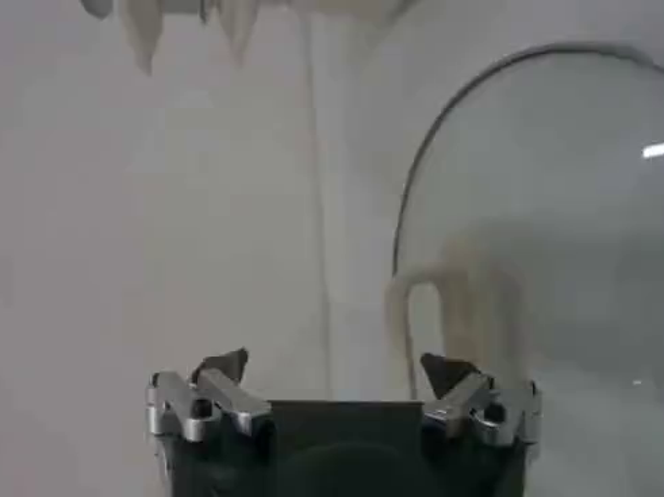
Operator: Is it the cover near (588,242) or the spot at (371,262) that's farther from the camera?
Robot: spot at (371,262)
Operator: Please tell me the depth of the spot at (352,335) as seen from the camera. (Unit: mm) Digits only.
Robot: 521
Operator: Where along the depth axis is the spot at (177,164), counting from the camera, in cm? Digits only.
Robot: 55.3
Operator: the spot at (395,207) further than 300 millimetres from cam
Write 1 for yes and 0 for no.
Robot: 1
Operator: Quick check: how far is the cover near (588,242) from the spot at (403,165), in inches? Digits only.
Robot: 7.3
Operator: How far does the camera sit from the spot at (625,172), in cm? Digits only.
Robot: 19.0
